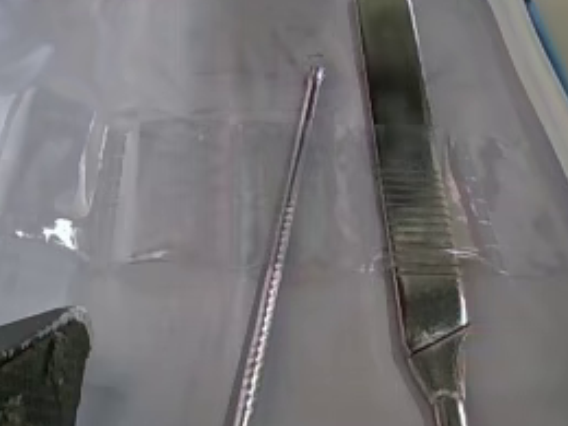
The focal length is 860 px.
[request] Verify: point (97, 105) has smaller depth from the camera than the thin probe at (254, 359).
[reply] No
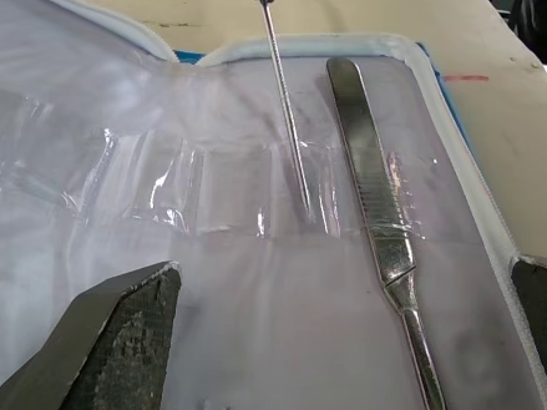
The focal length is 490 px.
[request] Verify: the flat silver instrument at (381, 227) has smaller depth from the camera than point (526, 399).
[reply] No
